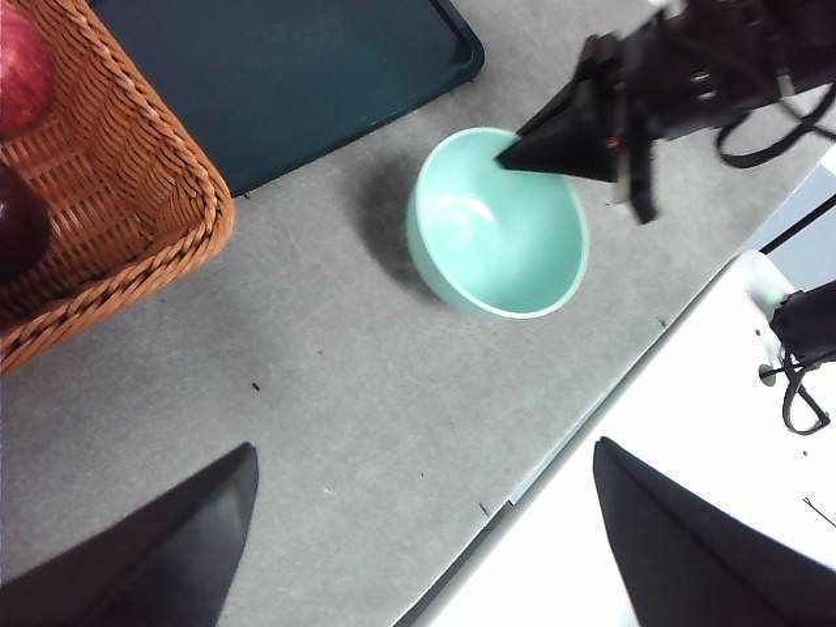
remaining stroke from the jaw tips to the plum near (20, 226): 0.160 metres
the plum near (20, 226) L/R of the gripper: left
